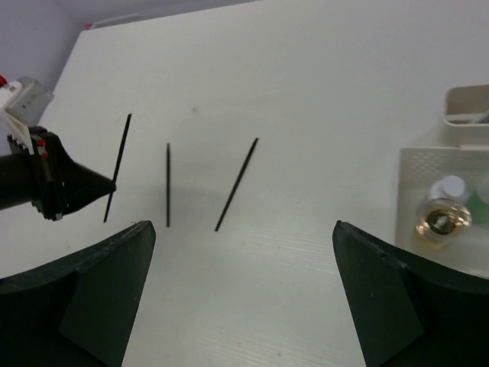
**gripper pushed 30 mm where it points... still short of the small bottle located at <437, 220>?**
yes

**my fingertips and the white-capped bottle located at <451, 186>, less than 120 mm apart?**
no

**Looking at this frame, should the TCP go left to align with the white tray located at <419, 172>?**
no

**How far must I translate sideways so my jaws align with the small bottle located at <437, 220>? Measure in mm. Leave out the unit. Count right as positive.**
173

